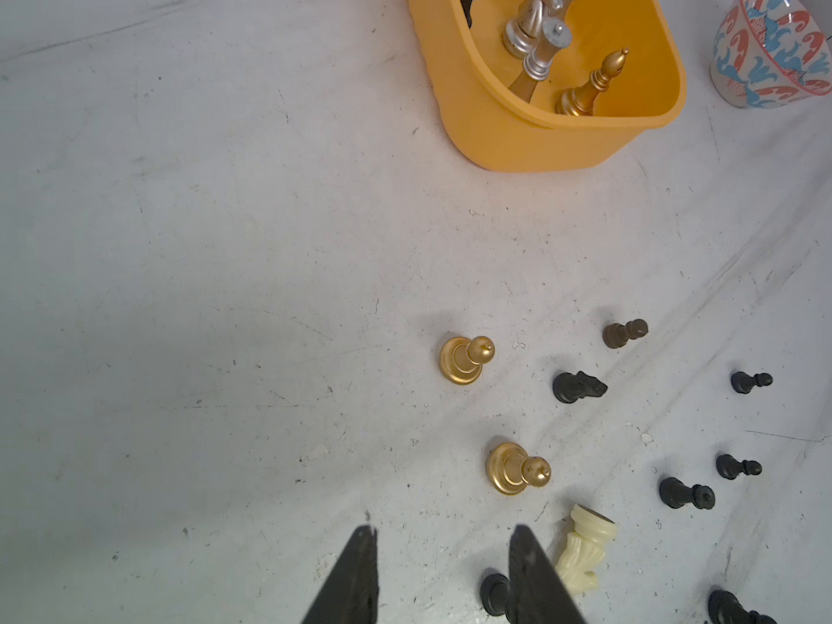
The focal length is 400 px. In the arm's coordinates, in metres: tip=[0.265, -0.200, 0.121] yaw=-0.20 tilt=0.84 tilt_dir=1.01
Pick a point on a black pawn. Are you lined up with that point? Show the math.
Black pawn: at (730, 617)
Spot straight below the gripper: (352, 497)
Offset right in the picture: about 0.222 m
Offset up in the picture: about -0.068 m
Picture right, in the arm's axes = (cos(yaw), sin(yaw)) = (cos(-0.20), sin(-0.20)) = (0.980, -0.199)
Picture up, in the arm's axes = (-sin(yaw), cos(yaw)) = (0.199, 0.980)
Move = offset right * picture right + offset up * picture up = 0.222 * (0.980, -0.199) + (-0.068) * (0.199, 0.980) = (0.204, -0.111) m
Goal = tip + move = (0.265, -0.200) + (0.204, -0.111) = (0.469, -0.311) m
Distance to move = sqrt(0.204^2 + (-0.111)^2) = 0.232 m
Lined up (within 0.02 m)? 0.232 >= 0.02, so no
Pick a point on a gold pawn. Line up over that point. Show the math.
Gold pawn: at (515, 470)
Spot straight below the gripper: (352, 497)
Offset right in the picture: about 0.079 m
Offset up in the picture: about 0.011 m
Picture right, in the arm's axes = (cos(yaw), sin(yaw)) = (cos(-0.20), sin(-0.20)) = (0.980, -0.199)
Picture up, in the arm's axes = (-sin(yaw), cos(yaw)) = (0.199, 0.980)
Move = offset right * picture right + offset up * picture up = 0.079 * (0.980, -0.199) + 0.011 * (0.199, 0.980) = (0.080, -0.005) m
Goal = tip + move = (0.265, -0.200) + (0.080, -0.005) = (0.345, -0.205) m
Distance to move = sqrt(0.080^2 + (-0.005)^2) = 0.080 m
Lined up to begin with (within 0.02 m)? 0.080 >= 0.02, so no
